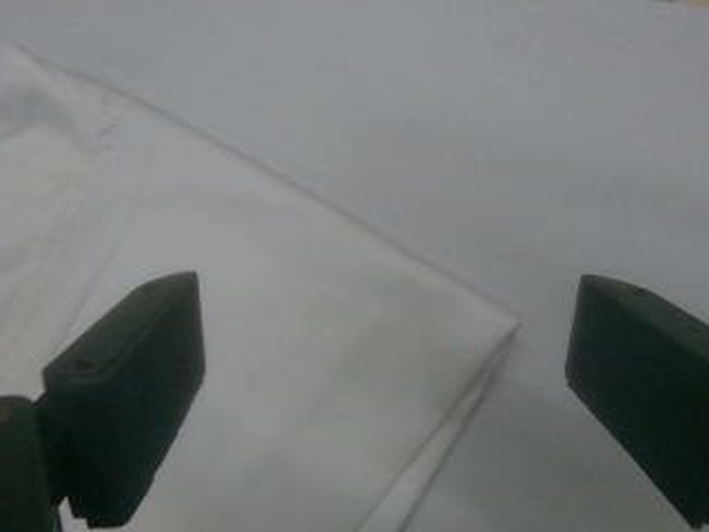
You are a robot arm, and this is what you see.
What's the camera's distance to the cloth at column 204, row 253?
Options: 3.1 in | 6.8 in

6.8 in

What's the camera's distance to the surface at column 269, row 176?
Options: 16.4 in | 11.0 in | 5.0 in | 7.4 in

7.4 in

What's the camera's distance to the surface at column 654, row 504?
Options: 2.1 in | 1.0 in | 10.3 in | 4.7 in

4.7 in

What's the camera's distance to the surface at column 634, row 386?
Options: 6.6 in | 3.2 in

3.2 in

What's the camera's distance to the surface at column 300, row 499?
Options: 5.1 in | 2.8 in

5.1 in

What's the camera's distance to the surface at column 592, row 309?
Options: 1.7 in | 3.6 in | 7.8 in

3.6 in

